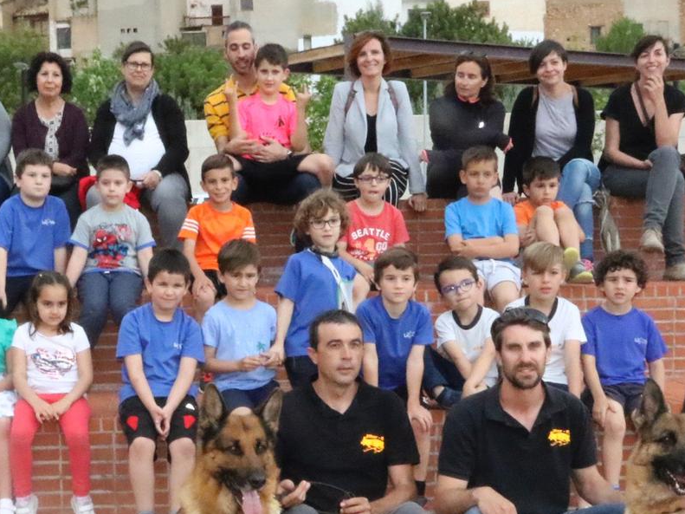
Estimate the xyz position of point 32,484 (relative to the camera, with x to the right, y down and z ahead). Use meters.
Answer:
(-1.62, 1.19, 6.17)

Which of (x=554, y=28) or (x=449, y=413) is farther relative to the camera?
(x=554, y=28)

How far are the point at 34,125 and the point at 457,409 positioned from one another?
441 cm

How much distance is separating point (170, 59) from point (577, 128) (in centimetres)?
3823

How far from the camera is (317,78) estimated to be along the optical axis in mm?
38230

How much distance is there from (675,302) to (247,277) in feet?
10.3

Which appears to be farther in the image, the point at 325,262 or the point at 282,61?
the point at 282,61

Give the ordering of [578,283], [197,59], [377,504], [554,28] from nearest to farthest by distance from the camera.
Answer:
[377,504], [578,283], [197,59], [554,28]

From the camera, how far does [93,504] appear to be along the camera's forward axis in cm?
621

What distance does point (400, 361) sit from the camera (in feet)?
20.1

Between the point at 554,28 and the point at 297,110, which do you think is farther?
the point at 554,28

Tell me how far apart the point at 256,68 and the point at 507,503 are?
14.7ft

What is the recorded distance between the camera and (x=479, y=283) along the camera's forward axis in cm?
650

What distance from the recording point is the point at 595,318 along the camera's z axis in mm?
6479

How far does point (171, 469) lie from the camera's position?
581cm

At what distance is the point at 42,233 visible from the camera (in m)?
7.14

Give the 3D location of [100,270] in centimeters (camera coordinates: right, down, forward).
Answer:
(-143, 7, 714)

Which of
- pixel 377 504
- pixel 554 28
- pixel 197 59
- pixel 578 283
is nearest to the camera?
pixel 377 504

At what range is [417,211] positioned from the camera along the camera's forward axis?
8914 mm

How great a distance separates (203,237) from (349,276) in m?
1.09

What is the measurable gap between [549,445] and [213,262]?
2.71m

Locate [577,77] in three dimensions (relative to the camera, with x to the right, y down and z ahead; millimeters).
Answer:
(2243, -1709, 12341)

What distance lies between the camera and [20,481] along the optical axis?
19.5ft
